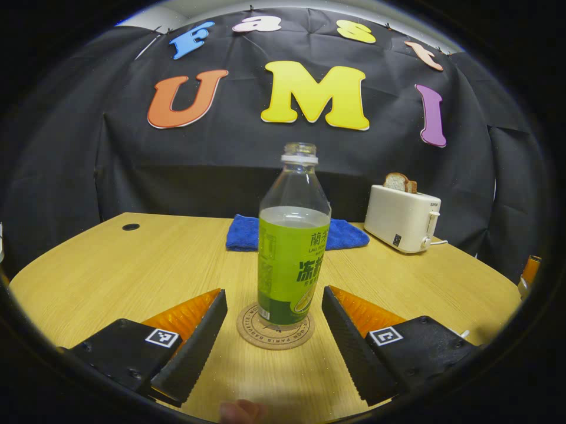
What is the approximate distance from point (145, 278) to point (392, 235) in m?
0.512

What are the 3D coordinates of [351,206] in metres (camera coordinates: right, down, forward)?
(0.220, -0.019, 0.579)

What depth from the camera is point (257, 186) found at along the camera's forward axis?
1.738 ft

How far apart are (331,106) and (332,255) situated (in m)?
0.492

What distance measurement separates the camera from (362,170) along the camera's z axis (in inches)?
21.24

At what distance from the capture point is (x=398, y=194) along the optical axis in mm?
396

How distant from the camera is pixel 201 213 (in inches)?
21.48

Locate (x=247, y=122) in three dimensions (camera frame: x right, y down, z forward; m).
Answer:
(-0.099, -0.299, 0.486)

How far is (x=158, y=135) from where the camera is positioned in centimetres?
46.6

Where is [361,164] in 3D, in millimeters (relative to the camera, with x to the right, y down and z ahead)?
(246, -170, 534)

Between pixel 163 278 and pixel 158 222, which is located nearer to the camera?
pixel 163 278

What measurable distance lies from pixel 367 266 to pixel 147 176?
26.62 inches

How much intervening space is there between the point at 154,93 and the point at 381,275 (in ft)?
2.992

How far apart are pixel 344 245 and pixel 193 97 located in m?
0.668

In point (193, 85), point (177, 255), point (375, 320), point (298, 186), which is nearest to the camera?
point (375, 320)

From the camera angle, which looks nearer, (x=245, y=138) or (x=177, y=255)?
(x=177, y=255)

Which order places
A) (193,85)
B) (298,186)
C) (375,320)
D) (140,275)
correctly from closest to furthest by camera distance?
(375,320), (298,186), (140,275), (193,85)

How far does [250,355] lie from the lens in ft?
0.406

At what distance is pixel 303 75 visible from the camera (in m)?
0.456

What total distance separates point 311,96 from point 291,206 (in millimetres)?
531

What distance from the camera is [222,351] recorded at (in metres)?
0.123

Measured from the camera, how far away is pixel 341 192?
1.824ft

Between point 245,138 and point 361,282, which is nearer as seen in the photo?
point 361,282
